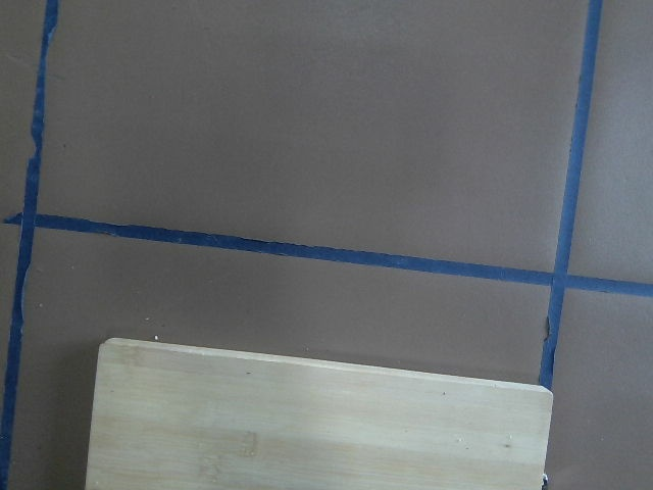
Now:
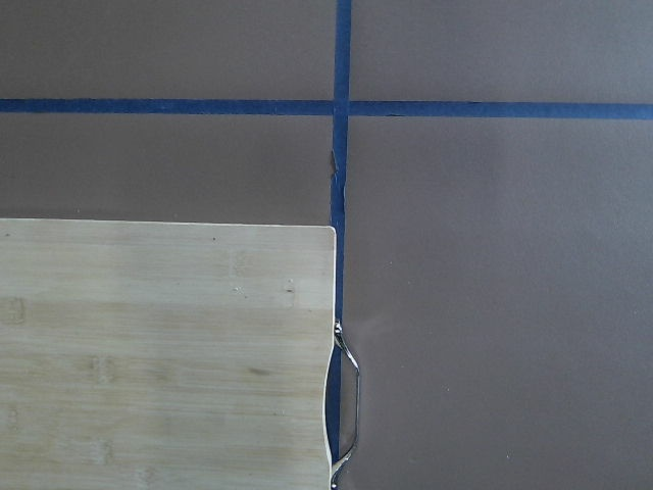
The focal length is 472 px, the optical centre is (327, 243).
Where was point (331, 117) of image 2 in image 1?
[549, 288]
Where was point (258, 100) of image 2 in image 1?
[487, 266]
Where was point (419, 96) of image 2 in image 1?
[628, 277]
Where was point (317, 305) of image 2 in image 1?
[531, 460]
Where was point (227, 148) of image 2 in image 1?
[453, 306]
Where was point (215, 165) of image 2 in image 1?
[442, 321]
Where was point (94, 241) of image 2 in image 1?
[330, 385]
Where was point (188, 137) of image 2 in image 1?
[419, 292]
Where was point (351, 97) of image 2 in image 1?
[569, 272]
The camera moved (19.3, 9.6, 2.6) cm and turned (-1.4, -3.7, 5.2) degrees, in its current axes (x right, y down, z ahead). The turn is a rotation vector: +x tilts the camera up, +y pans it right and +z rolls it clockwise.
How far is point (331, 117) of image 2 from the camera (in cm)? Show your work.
Match in image 1: (549, 288)
Lens distortion: small
Corrected for the turn = (549, 288) rotated by (1.4, 3.7, -5.2) degrees = (590, 255)
Disparity in x = 590 − 331 = 259 px
Pixels from centre = 590 − 327 = 263 px
Depth = (focal length × move right − pixels from centre × move ahead) / disparity = (472 × 19.3 − 263 × 2.6) / 259 = (9109.6 − 683.8) / 259 = 8425.8 / 259 = 32.5 cm
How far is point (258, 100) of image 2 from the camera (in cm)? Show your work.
Match in image 1: (487, 266)
Lens distortion: small
Corrected for the turn = (487, 266) rotated by (1.4, 3.7, -5.2) degrees = (523, 239)
Disparity in x = 523 − 258 = 265 px
Pixels from centre = 523 − 327 = 196 px
Depth = (focal length × move right − pixels from centre × move ahead) / disparity = (472 × 19.3 − 196 × 2.6) / 265 = (9109.6 − 509.6) / 265 = 8600 / 265 = 32.5 cm
